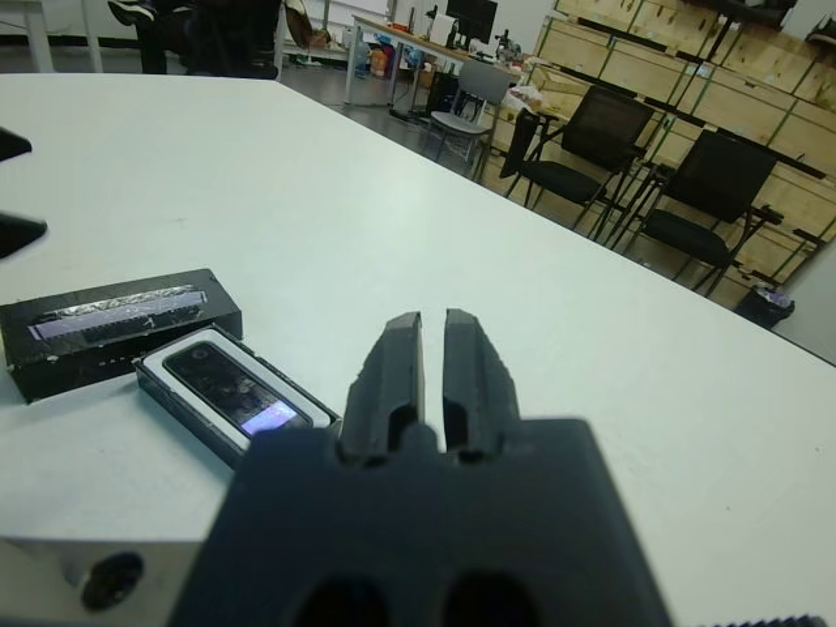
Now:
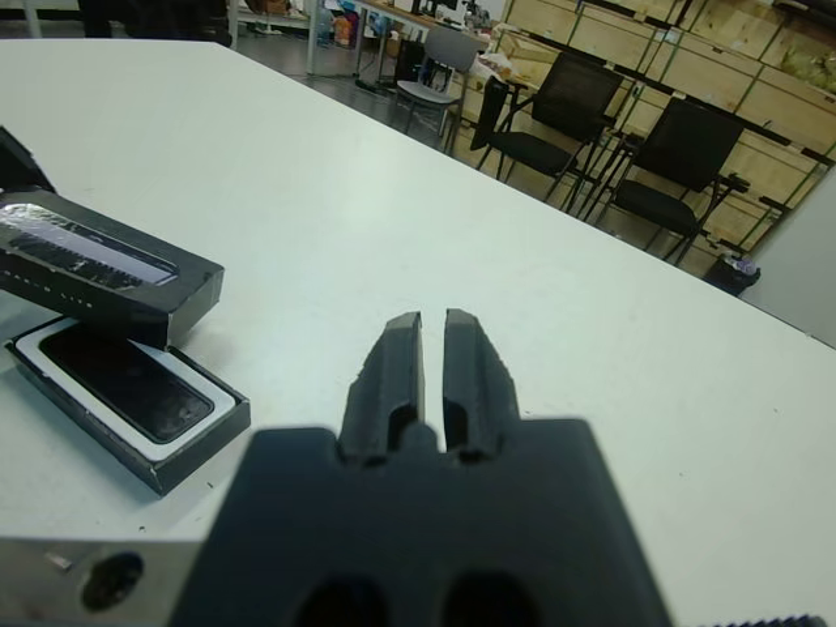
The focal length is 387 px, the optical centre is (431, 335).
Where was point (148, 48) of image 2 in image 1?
[216, 86]
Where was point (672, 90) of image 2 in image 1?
[703, 123]
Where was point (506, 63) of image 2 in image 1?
[537, 95]
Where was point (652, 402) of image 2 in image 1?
[696, 437]
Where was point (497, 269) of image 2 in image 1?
[541, 302]
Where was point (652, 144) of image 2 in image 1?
[683, 175]
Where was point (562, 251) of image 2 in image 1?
[602, 285]
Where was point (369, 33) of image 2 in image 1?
[403, 65]
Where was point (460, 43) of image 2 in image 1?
[492, 76]
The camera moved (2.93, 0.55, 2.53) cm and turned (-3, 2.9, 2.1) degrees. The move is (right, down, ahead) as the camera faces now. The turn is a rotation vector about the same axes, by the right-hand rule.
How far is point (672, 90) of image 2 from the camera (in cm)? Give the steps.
Match in image 1: (703, 123)
Lens distortion: small
Corrected for the turn = (703, 123) rotated by (3, -2.9, -2.1) degrees = (674, 94)
Shift in y = 94 - 90 = 4 px, too small to triangulate
Depth by eye ≈ 226.0 cm
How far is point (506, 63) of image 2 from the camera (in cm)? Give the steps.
Match in image 1: (537, 95)
Lens distortion: small
Corrected for the turn = (537, 95) rotated by (3, -2.9, -2.1) degrees = (510, 66)
Shift in x = 510 - 506 = 4 px, too small to triangulate
Depth by eye ≈ 263.4 cm
